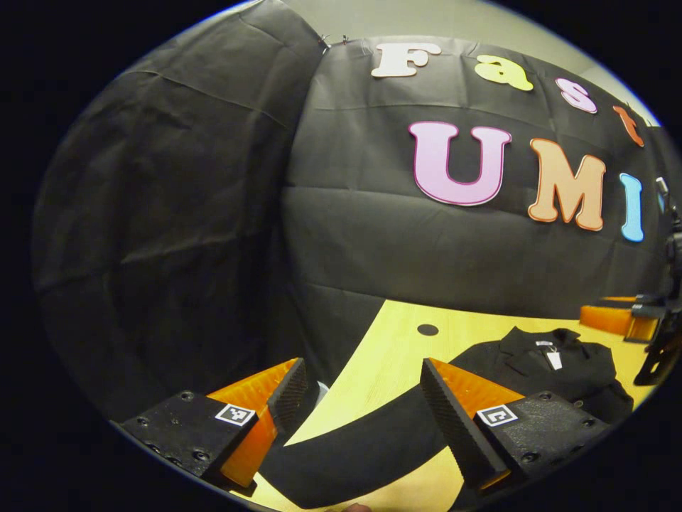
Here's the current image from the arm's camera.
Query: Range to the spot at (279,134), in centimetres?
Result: 59.7 cm
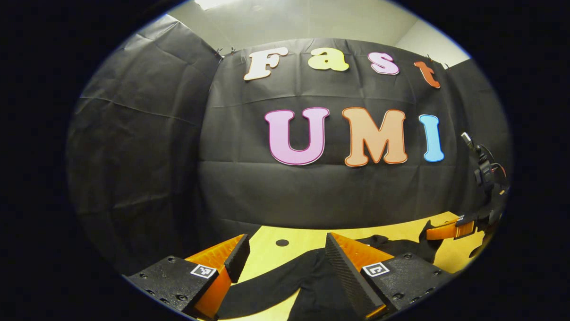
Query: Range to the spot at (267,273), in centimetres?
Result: 31.3 cm
